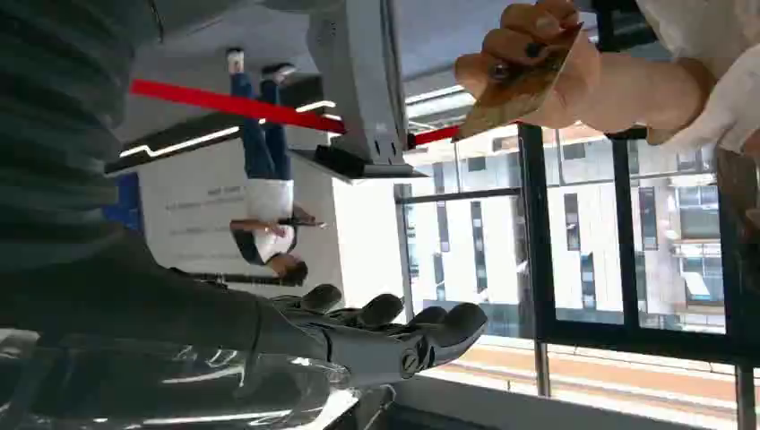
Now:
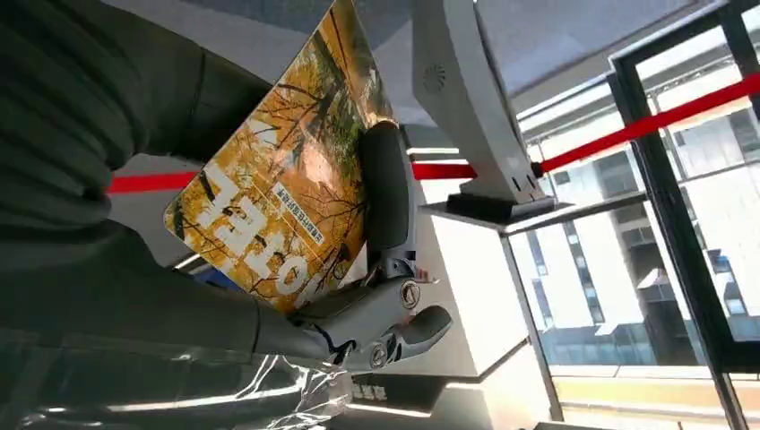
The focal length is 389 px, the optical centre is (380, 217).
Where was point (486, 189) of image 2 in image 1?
[348, 145]
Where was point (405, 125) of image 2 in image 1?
[320, 78]
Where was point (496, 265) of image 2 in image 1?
[387, 229]
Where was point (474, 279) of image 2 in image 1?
[362, 238]
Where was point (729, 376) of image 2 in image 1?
[548, 347]
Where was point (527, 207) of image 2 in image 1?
[380, 168]
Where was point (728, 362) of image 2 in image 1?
[548, 335]
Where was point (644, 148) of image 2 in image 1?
[529, 151]
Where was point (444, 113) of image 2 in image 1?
[328, 68]
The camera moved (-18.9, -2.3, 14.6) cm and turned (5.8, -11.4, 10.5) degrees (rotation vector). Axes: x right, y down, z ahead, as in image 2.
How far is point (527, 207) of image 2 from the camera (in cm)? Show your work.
In image 1: (380, 168)
Lens distortion: small
Corrected for the turn = (380, 168) rotated by (-5.8, 11.4, -10.5) degrees = (452, 201)
Disparity in x = 452 - 527 = -75 px
Pixels from centre = 452 - 380 = 72 px
Depth = (focal length * move right - pixels from centre * move ahead) / disparity = (389 * (-18.9) - 72 * 14.6) / (-75) = (-7352.1 - 1051.2) / (-75) = -8403.3 / (-75) = 112.0 cm
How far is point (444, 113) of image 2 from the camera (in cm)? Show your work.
In image 1: (328, 68)
Lens distortion: small
Corrected for the turn = (328, 68) rotated by (-5.8, 11.4, -10.5) degrees = (384, 117)
Disparity in x = 384 - 444 = -60 px
Pixels from centre = 384 - 380 = 4 px
Depth = (focal length * move right - pixels from centre * move ahead) / disparity = (389 * (-18.9) - 4 * 14.6) / (-60) = (-7352.1 - 58.4) / (-60) = -7410.5 / (-60) = 123.5 cm
